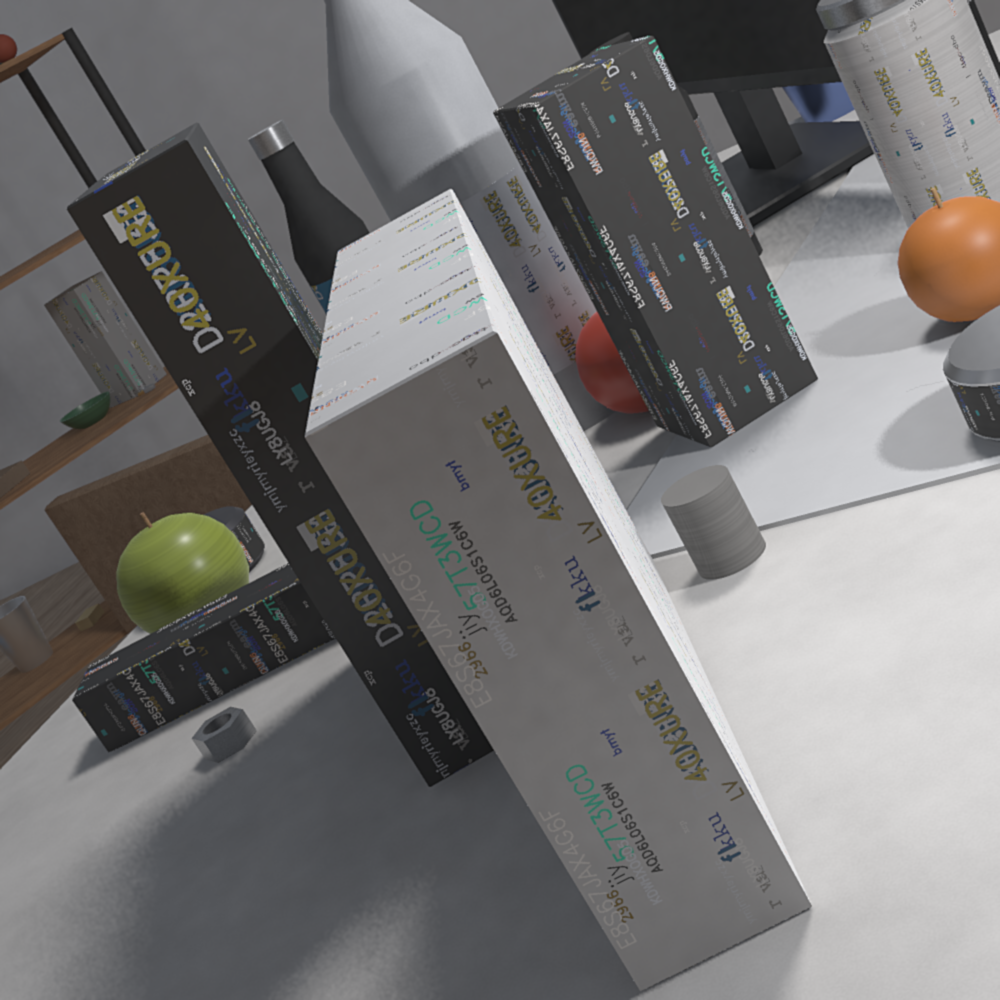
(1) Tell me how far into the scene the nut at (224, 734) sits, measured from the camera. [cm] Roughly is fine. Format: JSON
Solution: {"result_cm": 78}
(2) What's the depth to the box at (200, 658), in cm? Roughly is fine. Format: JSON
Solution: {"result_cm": 86}
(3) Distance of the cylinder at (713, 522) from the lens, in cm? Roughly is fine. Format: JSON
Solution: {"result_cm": 67}
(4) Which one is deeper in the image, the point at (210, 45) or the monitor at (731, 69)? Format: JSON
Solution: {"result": "point at (210, 45)"}
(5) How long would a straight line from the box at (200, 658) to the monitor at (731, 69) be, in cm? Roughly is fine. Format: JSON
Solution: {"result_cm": 63}
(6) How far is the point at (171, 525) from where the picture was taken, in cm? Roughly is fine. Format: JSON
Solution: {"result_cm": 95}
